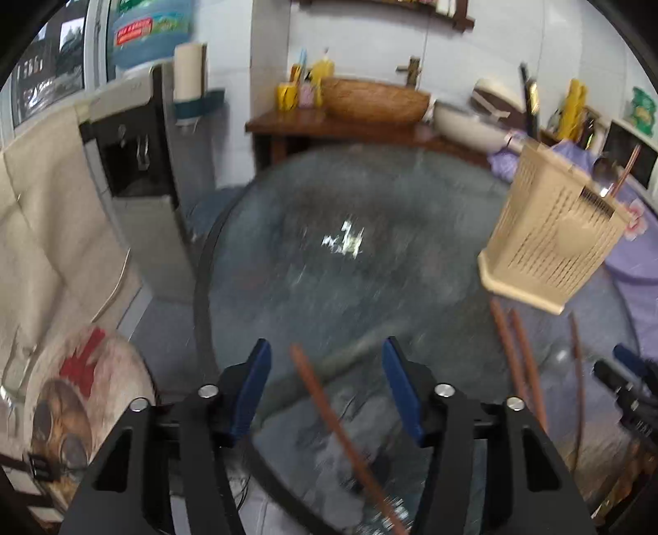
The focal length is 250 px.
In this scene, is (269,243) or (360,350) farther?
(269,243)

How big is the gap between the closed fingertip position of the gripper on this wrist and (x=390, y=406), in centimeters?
7.4

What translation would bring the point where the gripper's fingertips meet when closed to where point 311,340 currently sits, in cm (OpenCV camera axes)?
(-1.3, 1.4, 5.9)

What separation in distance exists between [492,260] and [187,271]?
0.938 m

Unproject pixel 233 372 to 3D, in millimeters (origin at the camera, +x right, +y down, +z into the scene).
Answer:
(-36, 36, 85)

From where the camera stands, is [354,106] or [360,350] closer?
[360,350]

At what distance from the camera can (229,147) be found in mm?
778

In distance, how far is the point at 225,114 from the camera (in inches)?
26.88

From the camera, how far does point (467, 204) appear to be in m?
0.376

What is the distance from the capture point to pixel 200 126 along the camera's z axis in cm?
65.7

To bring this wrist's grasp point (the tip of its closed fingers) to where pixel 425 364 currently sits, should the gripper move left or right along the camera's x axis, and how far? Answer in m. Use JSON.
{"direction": "right", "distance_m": 0.076}

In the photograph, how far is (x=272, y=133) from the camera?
0.675m

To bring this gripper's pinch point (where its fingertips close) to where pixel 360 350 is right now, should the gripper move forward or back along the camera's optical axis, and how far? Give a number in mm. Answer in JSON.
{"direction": "forward", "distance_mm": 55}

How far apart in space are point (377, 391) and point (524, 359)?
0.496 ft

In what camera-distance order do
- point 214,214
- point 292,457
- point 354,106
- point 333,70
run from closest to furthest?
point 292,457 < point 354,106 < point 214,214 < point 333,70

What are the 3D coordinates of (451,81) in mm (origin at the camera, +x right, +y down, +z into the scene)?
(556, -880, 778)

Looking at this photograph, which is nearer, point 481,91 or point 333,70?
point 481,91

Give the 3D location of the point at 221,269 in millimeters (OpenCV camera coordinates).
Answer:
(-106, -7, 233)

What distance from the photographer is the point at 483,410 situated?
6.5 centimetres

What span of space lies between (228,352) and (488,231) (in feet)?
1.216

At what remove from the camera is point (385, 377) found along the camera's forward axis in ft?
0.560

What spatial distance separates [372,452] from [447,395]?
0.321ft

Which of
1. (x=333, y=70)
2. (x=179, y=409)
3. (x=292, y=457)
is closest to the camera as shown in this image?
(x=179, y=409)

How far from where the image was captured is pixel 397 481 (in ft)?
0.385

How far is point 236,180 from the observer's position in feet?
2.877

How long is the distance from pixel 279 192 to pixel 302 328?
221 mm

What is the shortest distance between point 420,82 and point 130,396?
1.354m
